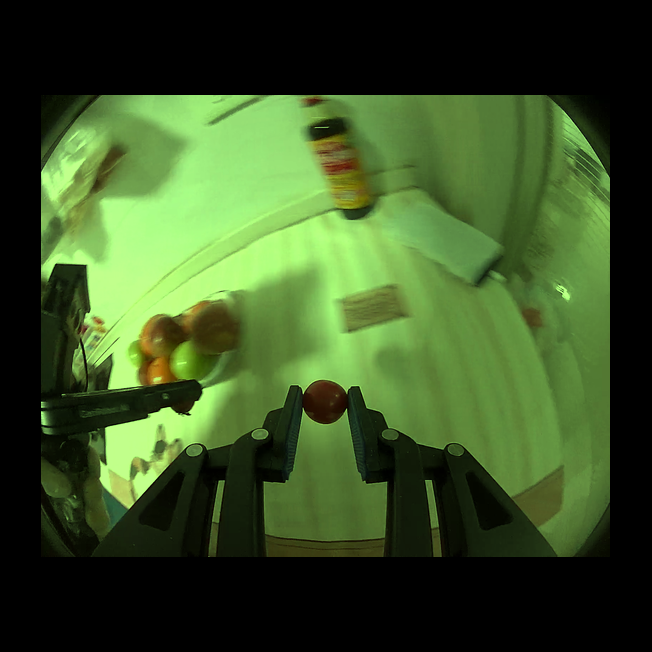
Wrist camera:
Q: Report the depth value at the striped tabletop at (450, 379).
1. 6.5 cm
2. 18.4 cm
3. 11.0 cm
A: 2
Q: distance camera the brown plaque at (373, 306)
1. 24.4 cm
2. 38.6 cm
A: 1
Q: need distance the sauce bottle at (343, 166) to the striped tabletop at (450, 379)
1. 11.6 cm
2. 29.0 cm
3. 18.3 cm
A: 2
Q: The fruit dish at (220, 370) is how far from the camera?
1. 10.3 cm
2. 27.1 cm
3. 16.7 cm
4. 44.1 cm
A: 2
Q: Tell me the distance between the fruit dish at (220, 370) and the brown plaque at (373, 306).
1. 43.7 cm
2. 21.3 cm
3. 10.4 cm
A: 2
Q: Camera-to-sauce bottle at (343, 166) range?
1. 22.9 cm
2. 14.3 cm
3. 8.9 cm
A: 1
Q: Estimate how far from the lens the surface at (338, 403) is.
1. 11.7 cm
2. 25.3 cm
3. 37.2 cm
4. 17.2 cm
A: 1
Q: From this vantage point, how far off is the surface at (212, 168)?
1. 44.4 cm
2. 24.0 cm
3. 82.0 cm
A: 2
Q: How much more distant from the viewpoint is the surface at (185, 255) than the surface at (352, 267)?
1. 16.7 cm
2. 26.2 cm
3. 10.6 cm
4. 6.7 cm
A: 3
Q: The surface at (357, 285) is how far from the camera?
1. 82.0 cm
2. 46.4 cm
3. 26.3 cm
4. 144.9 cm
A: 3
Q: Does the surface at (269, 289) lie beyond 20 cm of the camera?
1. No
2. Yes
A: 2
